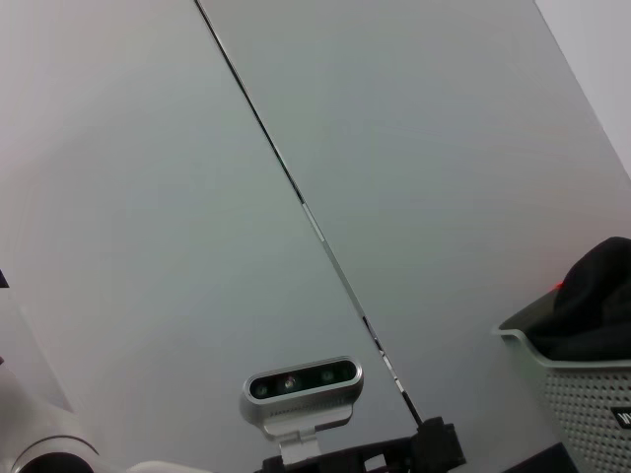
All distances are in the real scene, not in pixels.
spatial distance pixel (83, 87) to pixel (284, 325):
0.411 metres.
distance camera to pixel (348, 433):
0.772 metres.
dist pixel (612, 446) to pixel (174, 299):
0.526 metres.
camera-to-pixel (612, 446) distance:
0.549 metres.
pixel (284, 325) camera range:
0.783 metres.
